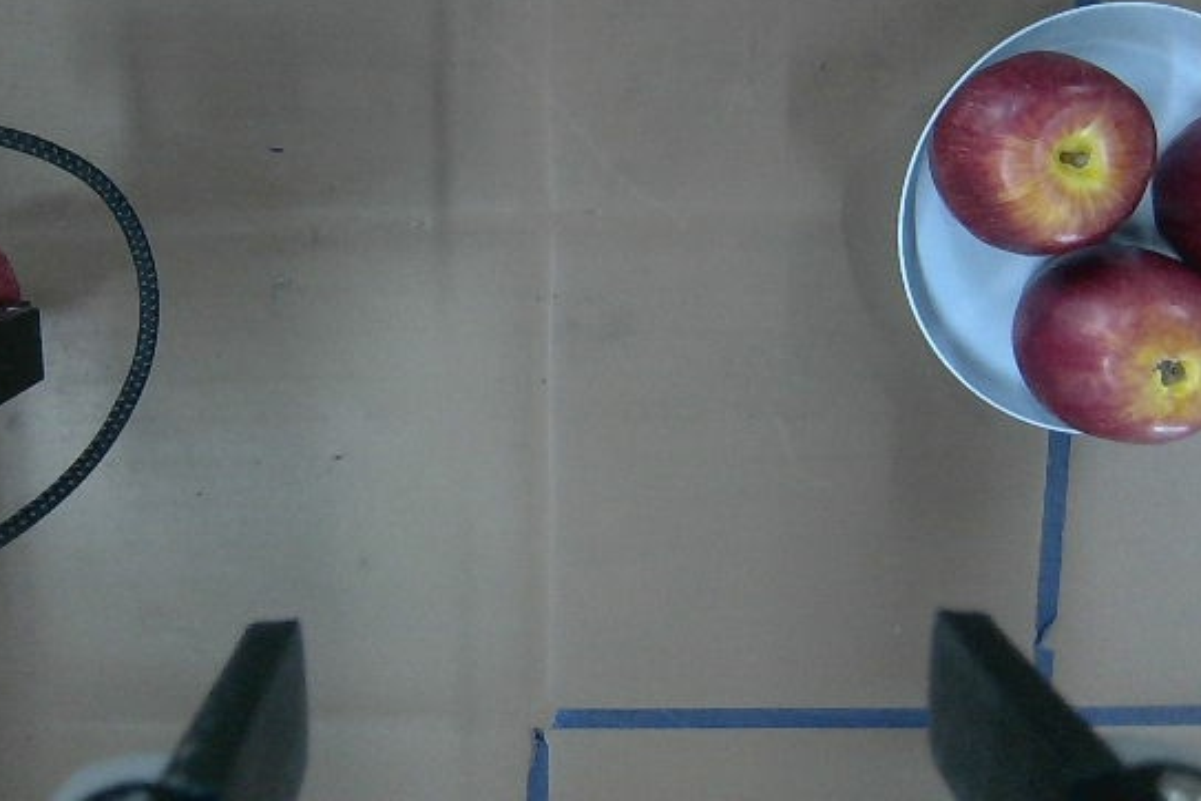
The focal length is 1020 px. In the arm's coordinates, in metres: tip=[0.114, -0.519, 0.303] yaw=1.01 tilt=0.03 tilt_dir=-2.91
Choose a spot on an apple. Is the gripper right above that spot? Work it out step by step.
Apple: pixel (1045, 142)
Where the gripper would land: (577, 349)
Gap right in the image ≈ 0.172 m
Gap up in the image ≈ 0.087 m
Image right, in the arm's axes = (cos(yaw), sin(yaw)) = (cos(1.01), sin(1.01)) = (0.532, 0.847)
Image up, in the arm's axes = (-sin(yaw), cos(yaw)) = (-0.847, 0.532)
Move = gap right · image right + gap up · image up = 0.172 · (0.532, 0.847) + 0.087 · (-0.847, 0.532) = (0.018, 0.192) m
Target = tip + move = (0.114, -0.519) + (0.018, 0.192) = (0.132, -0.327) m
Length of the move = √(0.018² + 0.192²) = 0.193 m
Lined up (within 0.02 m)? 0.193 ≥ 0.02, so no
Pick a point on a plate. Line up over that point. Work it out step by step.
Plate: pixel (1166, 49)
Where the gripper would land: (577, 349)
Gap right in the image ≈ 0.252 m
Gap up in the image ≈ 0.129 m
Image right, in the arm's axes = (cos(yaw), sin(yaw)) = (cos(1.01), sin(1.01)) = (0.532, 0.847)
Image up, in the arm's axes = (-sin(yaw), cos(yaw)) = (-0.847, 0.532)
Move = gap right · image right + gap up · image up = 0.252 · (0.532, 0.847) + 0.129 · (-0.847, 0.532) = (0.025, 0.282) m
Target = tip + move = (0.114, -0.519) + (0.025, 0.282) = (0.139, -0.237) m
Length of the move = √(0.025² + 0.282²) = 0.283 m
Lined up to begin with (within 0.02 m)? 0.283 ≥ 0.02, so no
